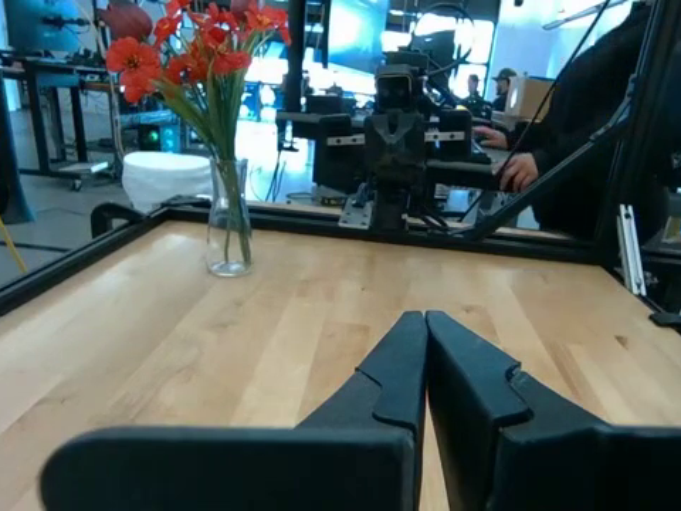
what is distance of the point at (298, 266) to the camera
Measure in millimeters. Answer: 641
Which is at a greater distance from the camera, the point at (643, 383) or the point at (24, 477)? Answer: point at (643, 383)
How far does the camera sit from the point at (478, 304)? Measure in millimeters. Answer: 565
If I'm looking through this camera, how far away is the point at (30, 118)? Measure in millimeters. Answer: 4414
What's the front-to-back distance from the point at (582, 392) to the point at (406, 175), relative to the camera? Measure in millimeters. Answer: 319
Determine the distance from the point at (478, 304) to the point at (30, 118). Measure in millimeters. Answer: 5032
